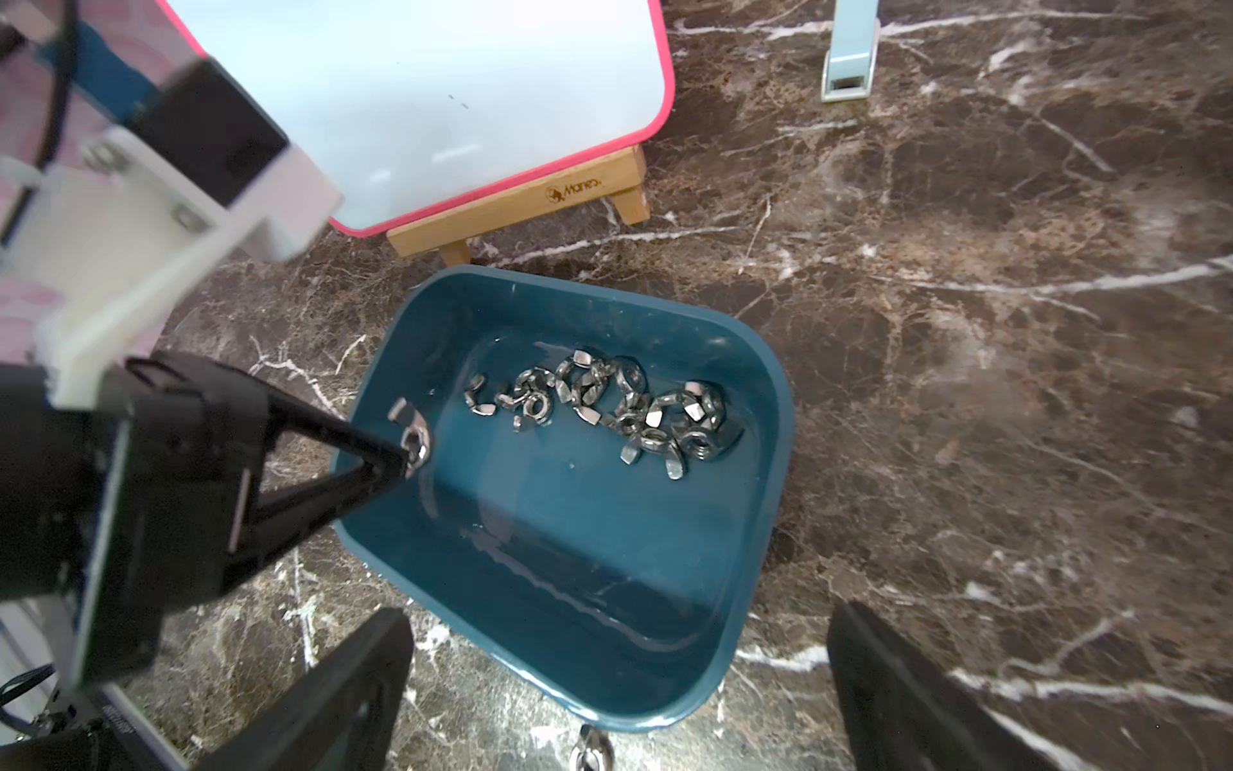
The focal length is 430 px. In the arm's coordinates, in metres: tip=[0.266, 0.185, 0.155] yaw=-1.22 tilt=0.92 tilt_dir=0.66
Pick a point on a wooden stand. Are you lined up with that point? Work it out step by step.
Wooden stand: at (614, 175)
Where the gripper would land if it went straight down: (718, 605)
Gap right in the image ≈ -0.032 m
Gap up in the image ≈ 0.219 m
Image right, in the arm's axes = (cos(yaw), sin(yaw)) = (cos(-1.22), sin(-1.22)) = (0.344, -0.939)
Image up, in the arm's axes = (-sin(yaw), cos(yaw)) = (0.939, 0.344)
Move = gap right * image right + gap up * image up = -0.032 * (0.344, -0.939) + 0.219 * (0.939, 0.344) = (0.195, 0.105) m
New position = tip + move = (0.266, 0.185) + (0.195, 0.105) = (0.461, 0.290) m
Length of the move = sqrt(0.195^2 + 0.105^2) = 0.221 m
Lined up (within 0.02 m)? 0.221 >= 0.02, so no
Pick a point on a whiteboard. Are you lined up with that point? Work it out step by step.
Whiteboard: at (438, 103)
Where the gripper would land if it went straight down: (718, 605)
Gap right in the image ≈ -0.128 m
Gap up in the image ≈ 0.263 m
Image right, in the arm's axes = (cos(yaw), sin(yaw)) = (cos(-1.22), sin(-1.22)) = (0.344, -0.939)
Image up, in the arm's axes = (-sin(yaw), cos(yaw)) = (0.939, 0.344)
Move = gap right * image right + gap up * image up = -0.128 * (0.344, -0.939) + 0.263 * (0.939, 0.344) = (0.203, 0.211) m
New position = tip + move = (0.266, 0.185) + (0.203, 0.211) = (0.469, 0.396) m
Length of the move = sqrt(0.203^2 + 0.211^2) = 0.293 m
Lined up (within 0.02 m)? 0.293 >= 0.02, so no
